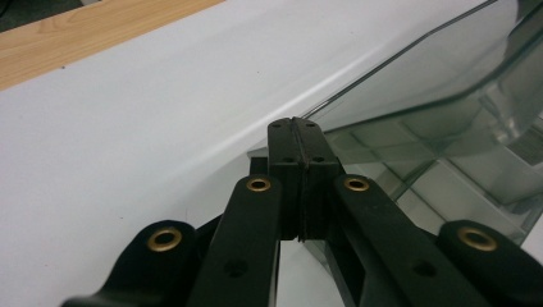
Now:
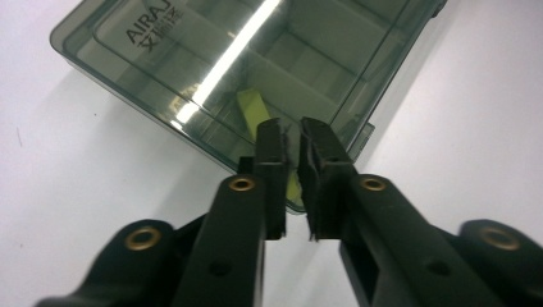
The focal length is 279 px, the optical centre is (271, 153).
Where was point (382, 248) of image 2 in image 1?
on the gripper
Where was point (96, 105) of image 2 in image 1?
hidden
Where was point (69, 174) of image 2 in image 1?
hidden
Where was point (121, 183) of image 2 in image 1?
hidden
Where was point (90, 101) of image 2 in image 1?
hidden
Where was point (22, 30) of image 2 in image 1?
[210, 135]
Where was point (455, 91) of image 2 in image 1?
out of view
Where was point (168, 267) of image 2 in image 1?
on the gripper
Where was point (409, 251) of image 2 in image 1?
on the gripper
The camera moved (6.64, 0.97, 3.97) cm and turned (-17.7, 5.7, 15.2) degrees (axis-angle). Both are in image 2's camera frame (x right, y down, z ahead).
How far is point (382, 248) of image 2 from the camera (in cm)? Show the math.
Match in image 1: it moves with the camera, so can't triangulate
Estimated depth ≈ 5.8 cm
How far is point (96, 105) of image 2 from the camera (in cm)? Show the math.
Match in image 1: hidden, so can't triangulate
Estimated depth ≈ 15.8 cm
